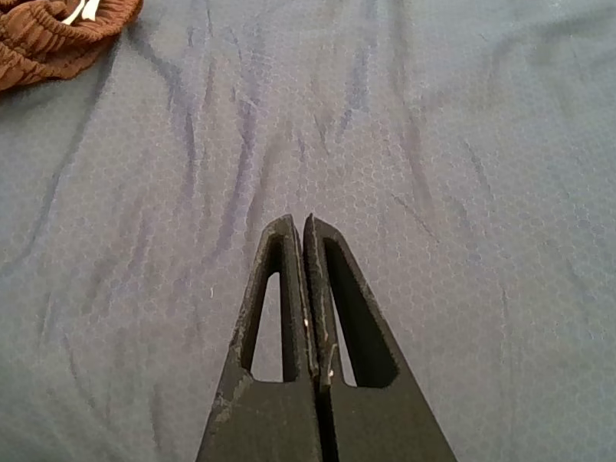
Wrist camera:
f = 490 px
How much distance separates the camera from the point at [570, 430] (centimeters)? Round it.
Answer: 26 cm
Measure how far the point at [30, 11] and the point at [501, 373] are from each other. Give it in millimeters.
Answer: 360 mm
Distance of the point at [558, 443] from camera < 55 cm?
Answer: yes
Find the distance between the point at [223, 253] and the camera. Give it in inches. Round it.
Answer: 10 in
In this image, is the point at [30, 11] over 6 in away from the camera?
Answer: yes
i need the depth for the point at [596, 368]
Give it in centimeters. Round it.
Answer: 27 cm
